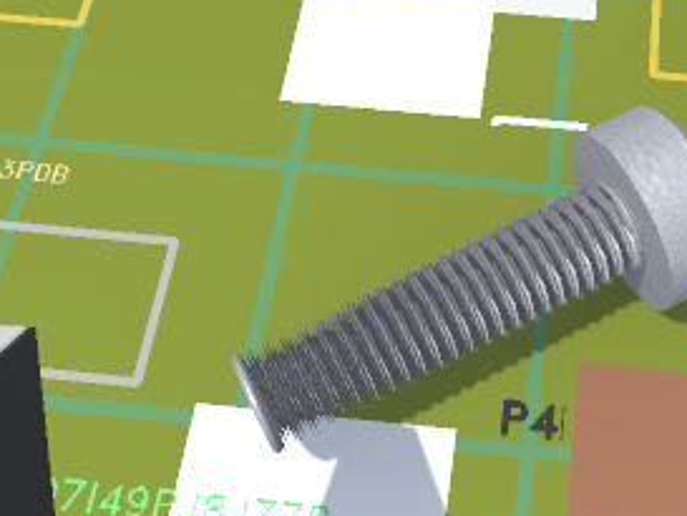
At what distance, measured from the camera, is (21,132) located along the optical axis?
0.214 meters

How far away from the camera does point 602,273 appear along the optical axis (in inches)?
6.82

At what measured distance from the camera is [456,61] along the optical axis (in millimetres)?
210

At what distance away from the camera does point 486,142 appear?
202 mm

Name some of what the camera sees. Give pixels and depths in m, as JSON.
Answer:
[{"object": "bolt", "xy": [517, 273], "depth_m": 0.168}]
